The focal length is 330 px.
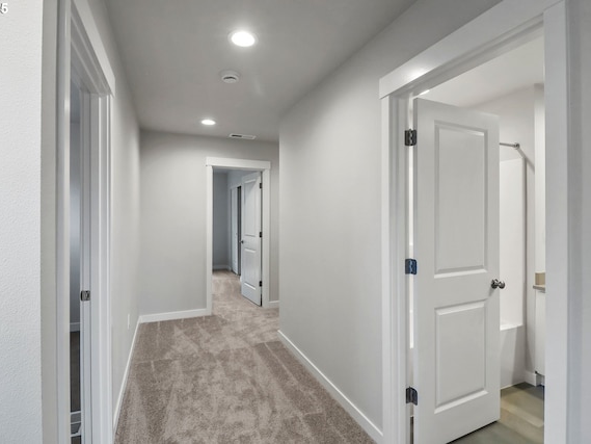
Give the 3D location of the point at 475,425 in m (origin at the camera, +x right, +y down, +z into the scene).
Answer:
(1.11, 1.26, 2.03)

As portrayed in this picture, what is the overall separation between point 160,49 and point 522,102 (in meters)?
2.90

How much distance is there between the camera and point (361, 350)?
2107 millimetres

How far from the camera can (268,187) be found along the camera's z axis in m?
4.80

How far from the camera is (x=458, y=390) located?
195 centimetres

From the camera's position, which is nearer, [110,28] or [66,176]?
[66,176]

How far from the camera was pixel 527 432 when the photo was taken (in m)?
2.05

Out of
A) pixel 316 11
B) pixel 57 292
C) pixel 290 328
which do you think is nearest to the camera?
pixel 57 292

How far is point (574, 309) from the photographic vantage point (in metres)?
1.00

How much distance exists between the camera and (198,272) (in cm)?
445

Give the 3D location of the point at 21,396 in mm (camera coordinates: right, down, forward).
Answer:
(-648, 412, 765)

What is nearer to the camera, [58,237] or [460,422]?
[58,237]

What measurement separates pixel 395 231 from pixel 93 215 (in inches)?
63.5

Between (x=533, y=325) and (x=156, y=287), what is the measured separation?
4.06 m

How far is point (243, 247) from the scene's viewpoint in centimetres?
555

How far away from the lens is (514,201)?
9.20 feet

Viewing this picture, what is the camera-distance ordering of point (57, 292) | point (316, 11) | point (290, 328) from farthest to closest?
point (290, 328) > point (316, 11) > point (57, 292)

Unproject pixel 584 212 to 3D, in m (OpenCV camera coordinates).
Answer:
(0.88, -0.03, 1.00)

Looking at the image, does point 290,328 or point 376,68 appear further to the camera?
point 290,328

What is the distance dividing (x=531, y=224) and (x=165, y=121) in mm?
3768

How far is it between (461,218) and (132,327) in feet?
10.1

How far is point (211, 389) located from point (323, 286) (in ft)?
3.80

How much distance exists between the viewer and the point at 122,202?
230 cm
